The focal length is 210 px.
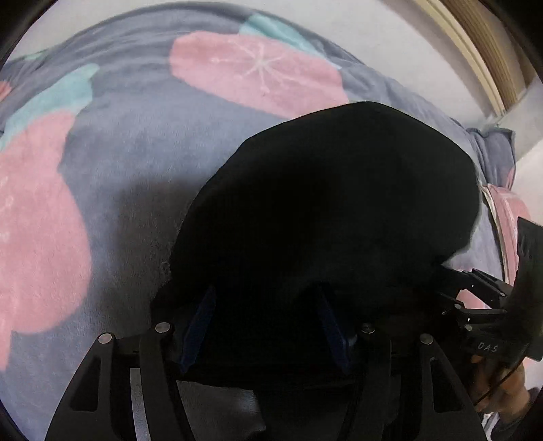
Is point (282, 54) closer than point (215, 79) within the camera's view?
No

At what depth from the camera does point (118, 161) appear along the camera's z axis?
0.313 ft

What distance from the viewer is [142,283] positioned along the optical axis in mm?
86

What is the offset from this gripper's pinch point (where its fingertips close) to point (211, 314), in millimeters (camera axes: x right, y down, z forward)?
(-28, 8, -34)

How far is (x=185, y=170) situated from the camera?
0.110 meters

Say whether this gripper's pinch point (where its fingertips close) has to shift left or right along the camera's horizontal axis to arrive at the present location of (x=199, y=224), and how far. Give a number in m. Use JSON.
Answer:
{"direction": "left", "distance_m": 0.034}

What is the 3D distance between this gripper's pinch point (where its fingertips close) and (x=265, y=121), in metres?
0.117

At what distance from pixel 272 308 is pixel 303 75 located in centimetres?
22.7

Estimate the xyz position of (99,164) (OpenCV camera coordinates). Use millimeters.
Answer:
(-101, -39, 90)

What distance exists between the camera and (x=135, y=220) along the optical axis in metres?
0.092

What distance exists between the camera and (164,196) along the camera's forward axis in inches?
3.99

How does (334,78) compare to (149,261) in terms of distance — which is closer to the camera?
(149,261)

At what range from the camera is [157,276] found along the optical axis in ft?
0.299

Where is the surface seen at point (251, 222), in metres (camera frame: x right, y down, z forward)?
(-0.008, -0.004, 0.097)

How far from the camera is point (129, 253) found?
8.7 centimetres

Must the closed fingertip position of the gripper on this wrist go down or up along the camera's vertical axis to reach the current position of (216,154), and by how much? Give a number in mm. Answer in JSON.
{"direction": "up", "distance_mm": 81}

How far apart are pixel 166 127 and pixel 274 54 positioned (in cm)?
16.7

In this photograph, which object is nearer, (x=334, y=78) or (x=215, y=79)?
(x=215, y=79)

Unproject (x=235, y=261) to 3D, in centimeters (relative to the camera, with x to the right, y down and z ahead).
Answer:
(-1.6, 1.5, 9.9)

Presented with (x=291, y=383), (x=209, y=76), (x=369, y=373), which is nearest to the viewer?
(x=369, y=373)

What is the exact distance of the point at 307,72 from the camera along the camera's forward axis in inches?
7.32

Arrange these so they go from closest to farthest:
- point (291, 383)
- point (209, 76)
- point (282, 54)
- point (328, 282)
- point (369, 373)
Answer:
point (369, 373) → point (291, 383) → point (328, 282) → point (209, 76) → point (282, 54)

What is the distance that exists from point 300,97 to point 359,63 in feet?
0.707

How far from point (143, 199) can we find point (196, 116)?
6.9 centimetres

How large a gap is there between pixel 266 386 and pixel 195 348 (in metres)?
0.041

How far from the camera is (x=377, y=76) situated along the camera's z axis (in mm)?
248

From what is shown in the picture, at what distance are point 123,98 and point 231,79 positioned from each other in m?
0.093
